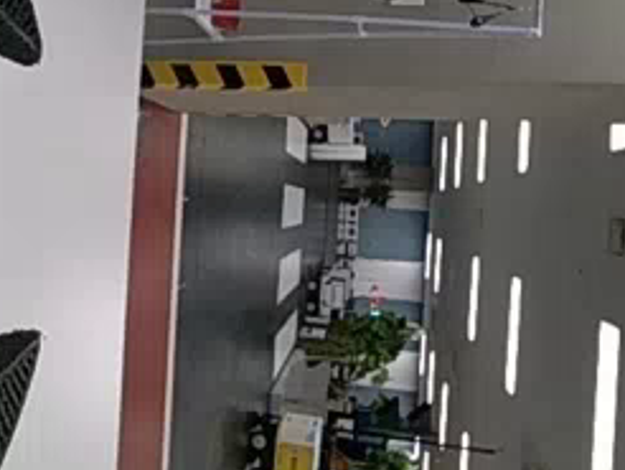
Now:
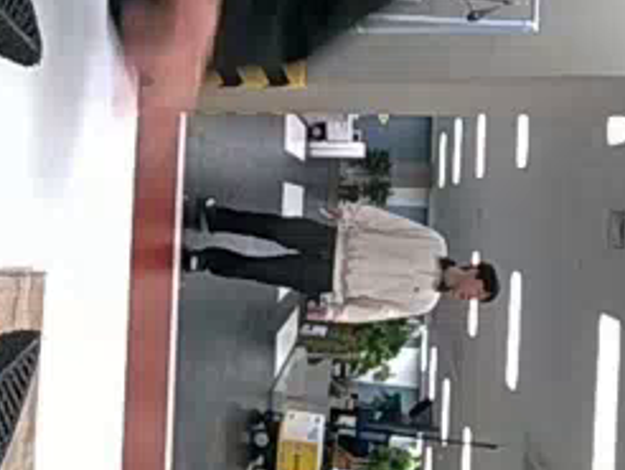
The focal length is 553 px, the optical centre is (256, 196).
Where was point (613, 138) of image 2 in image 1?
[615, 145]
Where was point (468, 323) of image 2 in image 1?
[468, 328]
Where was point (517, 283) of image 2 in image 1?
[516, 288]
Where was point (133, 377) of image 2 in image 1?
[131, 377]
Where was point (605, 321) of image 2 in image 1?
[606, 328]
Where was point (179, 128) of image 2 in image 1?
[180, 129]
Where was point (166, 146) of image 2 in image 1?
[167, 147]
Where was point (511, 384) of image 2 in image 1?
[510, 389]
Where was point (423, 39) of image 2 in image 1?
[425, 43]
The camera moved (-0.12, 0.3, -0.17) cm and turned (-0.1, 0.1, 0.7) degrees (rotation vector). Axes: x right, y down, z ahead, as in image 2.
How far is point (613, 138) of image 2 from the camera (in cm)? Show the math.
Same point in image 1: (615, 145)
Lens distortion: small
Without the rotation = (615, 145) rotated by (0.1, -0.1, -0.7) degrees = (613, 140)
Shift in y = 140 - 138 = 2 px, too small to triangulate
Depth by eye ≈ 373.5 cm
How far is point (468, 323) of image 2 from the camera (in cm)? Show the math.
Same point in image 1: (468, 328)
Lens distortion: small
Without the rotation = (468, 328) rotated by (0.1, -0.1, -0.7) degrees = (468, 324)
Shift in y = 324 - 323 = 1 px, too small to triangulate
Depth by eye ≈ 757.1 cm
